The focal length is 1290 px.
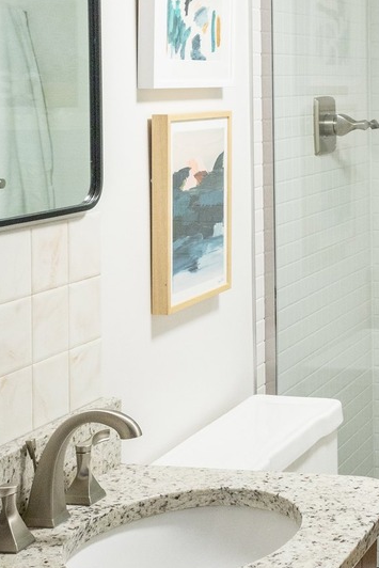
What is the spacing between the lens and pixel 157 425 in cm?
273

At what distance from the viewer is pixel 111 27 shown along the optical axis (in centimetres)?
246

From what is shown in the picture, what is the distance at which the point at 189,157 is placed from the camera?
110 inches

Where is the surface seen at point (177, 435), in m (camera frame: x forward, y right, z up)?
(2.83, -0.03, -0.33)

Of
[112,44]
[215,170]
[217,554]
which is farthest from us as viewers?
[215,170]

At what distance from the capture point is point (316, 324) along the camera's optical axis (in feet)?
10.8

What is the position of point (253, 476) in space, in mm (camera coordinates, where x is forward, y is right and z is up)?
(2141, 107, -322)

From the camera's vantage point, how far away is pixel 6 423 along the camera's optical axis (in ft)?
6.81

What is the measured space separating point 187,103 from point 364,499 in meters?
1.16

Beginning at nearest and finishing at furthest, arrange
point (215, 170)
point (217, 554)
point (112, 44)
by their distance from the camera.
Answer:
1. point (217, 554)
2. point (112, 44)
3. point (215, 170)

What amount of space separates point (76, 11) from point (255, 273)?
3.85 feet

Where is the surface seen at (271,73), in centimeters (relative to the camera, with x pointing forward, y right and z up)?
(327, 21, 54)

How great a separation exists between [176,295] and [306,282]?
63cm

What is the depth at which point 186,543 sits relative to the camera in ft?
6.90

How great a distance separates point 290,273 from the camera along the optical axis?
3305 mm

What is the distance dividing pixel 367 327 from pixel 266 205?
406 mm

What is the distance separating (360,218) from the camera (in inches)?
126

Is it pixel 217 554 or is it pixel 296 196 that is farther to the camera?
pixel 296 196

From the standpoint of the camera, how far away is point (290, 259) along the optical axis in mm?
3301

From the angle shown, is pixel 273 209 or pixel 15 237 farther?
pixel 273 209

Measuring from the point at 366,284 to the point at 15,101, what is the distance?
4.57 ft

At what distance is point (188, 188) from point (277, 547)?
997mm

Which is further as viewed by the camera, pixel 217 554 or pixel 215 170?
pixel 215 170
